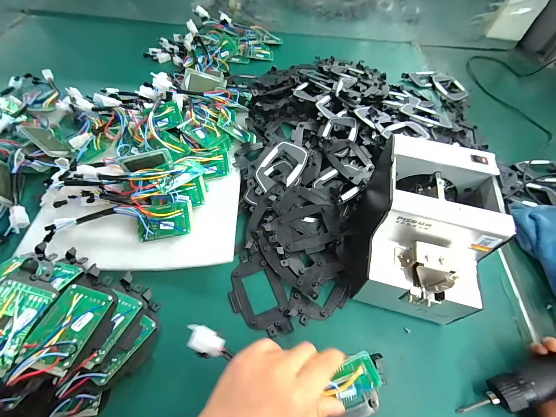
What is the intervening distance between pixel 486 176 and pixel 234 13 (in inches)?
33.61

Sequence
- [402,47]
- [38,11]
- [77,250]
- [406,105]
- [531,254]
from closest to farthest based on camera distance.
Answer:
1. [77,250]
2. [531,254]
3. [406,105]
4. [402,47]
5. [38,11]

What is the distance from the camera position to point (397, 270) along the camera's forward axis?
0.317m

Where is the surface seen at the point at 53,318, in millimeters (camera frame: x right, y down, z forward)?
(-234, 114, 286)

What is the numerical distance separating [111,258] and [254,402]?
282mm

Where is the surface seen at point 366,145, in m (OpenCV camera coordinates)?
(0.161, -0.114, 0.501)

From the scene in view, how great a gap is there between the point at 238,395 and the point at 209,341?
0.218 ft

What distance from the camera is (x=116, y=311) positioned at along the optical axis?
324 mm

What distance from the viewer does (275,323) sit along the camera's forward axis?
348mm

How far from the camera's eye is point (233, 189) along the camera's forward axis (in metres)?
0.444

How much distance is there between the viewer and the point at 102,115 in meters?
0.521

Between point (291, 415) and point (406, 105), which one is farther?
point (406, 105)

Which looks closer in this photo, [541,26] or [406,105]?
[406,105]

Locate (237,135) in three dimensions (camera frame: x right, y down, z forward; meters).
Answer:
(-0.075, -0.134, 0.509)

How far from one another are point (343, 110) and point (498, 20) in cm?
63.2

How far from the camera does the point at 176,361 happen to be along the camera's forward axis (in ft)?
1.055

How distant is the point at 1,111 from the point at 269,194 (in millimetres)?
526

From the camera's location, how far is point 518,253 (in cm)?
43.0

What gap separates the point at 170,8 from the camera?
0.920 meters

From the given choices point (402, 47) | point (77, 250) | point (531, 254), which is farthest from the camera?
point (402, 47)

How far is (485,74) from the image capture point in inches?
29.81

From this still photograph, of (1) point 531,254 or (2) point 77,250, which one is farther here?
(1) point 531,254

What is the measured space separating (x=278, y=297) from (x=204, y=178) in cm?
22.6
